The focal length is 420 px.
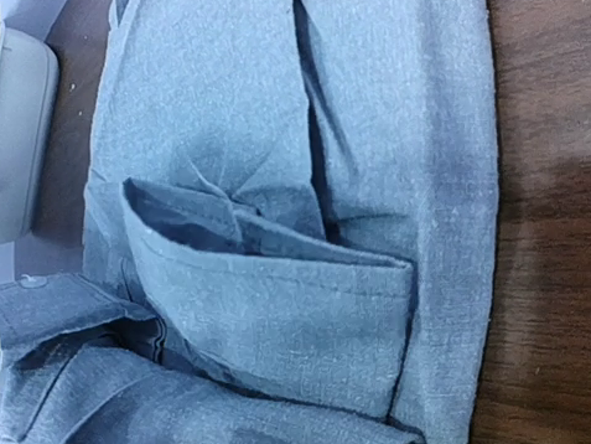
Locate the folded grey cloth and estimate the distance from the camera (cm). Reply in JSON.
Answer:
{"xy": [289, 311], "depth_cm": 9.6}

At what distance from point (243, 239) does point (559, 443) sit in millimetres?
93

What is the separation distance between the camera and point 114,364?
13.2 cm

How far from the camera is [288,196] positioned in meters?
0.111

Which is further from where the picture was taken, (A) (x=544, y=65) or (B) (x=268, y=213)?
(B) (x=268, y=213)

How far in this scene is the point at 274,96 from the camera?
11.7 centimetres

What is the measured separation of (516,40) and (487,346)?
0.228ft

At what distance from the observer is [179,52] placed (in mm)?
159

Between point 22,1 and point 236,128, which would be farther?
point 22,1

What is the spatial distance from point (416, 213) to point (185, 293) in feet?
0.220

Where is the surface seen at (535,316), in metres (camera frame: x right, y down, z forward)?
(0.051, 0.019, 0.077)

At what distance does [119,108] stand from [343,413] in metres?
0.172

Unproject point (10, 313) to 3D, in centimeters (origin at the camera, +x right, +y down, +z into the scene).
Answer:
(-11.1, 3.4, 13.4)

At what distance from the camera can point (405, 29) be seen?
0.086 m

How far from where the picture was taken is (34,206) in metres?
0.425

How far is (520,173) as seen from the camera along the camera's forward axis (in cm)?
8.1

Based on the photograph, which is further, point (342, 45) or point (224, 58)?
point (224, 58)

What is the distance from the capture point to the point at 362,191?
97 mm
